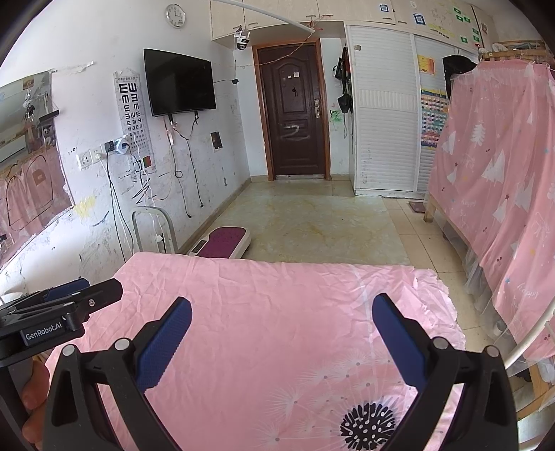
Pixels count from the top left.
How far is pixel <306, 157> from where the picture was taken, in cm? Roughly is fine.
294 cm
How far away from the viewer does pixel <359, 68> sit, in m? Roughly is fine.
1.72 m
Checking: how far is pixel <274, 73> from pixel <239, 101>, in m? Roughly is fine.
0.63 m
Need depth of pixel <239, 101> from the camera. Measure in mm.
2663 mm
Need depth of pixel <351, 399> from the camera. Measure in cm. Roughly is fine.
14 cm
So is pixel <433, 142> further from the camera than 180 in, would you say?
Nope
